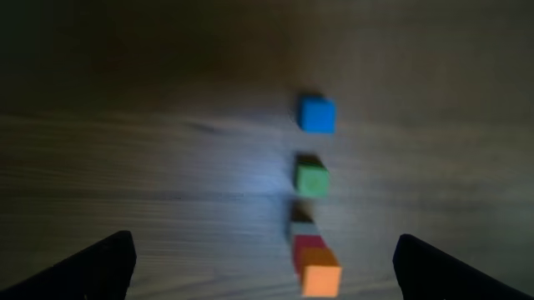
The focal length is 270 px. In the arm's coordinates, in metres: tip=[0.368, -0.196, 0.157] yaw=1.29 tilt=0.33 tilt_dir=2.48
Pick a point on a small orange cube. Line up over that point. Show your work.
Small orange cube: at (321, 279)
Spot straight below the gripper: (250, 161)
Gap right in the picture ~ 0.050 m
Gap up in the picture ~ -0.076 m
Picture right, in the arm's axes = (cos(yaw), sin(yaw)) = (cos(1.29), sin(1.29)) = (0.277, 0.961)
Picture up, in the arm's axes = (-sin(yaw), cos(yaw)) = (-0.961, 0.277)
Move = gap right * picture right + gap up * picture up = 0.050 * (0.277, 0.961) + (-0.076) * (-0.961, 0.277) = (0.087, 0.027) m
Target = tip + move = (0.368, -0.196) + (0.087, 0.027) = (0.455, -0.169) m
Length of the move = sqrt(0.087**2 + 0.027**2) = 0.091 m
Lined up already (within 0.02 m)? 0.091 >= 0.02, so no
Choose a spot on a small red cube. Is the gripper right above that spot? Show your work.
Small red cube: at (308, 244)
Spot straight below the gripper: (250, 161)
Gap right in the picture ~ 0.047 m
Gap up in the picture ~ -0.065 m
Picture right, in the arm's axes = (cos(yaw), sin(yaw)) = (cos(1.29), sin(1.29)) = (0.277, 0.961)
Picture up, in the arm's axes = (-sin(yaw), cos(yaw)) = (-0.961, 0.277)
Move = gap right * picture right + gap up * picture up = 0.047 * (0.277, 0.961) + (-0.065) * (-0.961, 0.277) = (0.075, 0.027) m
Target = tip + move = (0.368, -0.196) + (0.075, 0.027) = (0.443, -0.169) m
Length of the move = sqrt(0.075**2 + 0.027**2) = 0.080 m
Lined up (within 0.02 m)? 0.080 >= 0.02, so no
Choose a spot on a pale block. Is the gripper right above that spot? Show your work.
Pale block: at (302, 225)
Spot straight below the gripper: (250, 161)
Gap right in the picture ~ 0.050 m
Gap up in the picture ~ -0.065 m
Picture right, in the arm's axes = (cos(yaw), sin(yaw)) = (cos(1.29), sin(1.29)) = (0.277, 0.961)
Picture up, in the arm's axes = (-sin(yaw), cos(yaw)) = (-0.961, 0.277)
Move = gap right * picture right + gap up * picture up = 0.050 * (0.277, 0.961) + (-0.065) * (-0.961, 0.277) = (0.076, 0.030) m
Target = tip + move = (0.368, -0.196) + (0.076, 0.030) = (0.444, -0.166) m
Length of the move = sqrt(0.076**2 + 0.030**2) = 0.082 m
Lined up (within 0.02 m)? 0.082 >= 0.02, so no
